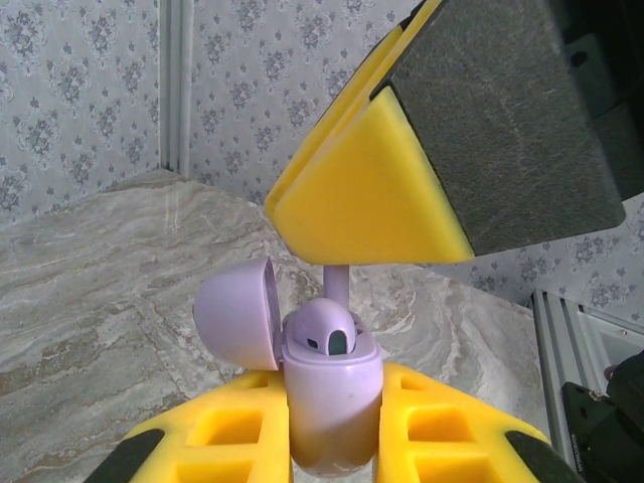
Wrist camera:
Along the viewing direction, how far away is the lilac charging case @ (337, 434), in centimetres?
roughly 7.2 cm
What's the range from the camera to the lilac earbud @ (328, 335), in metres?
roughly 0.075 m
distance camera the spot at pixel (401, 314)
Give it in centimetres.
roughly 54.1 cm
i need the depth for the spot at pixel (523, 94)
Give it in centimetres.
roughly 6.8 cm
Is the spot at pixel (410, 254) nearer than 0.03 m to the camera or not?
no
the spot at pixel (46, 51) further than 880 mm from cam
no
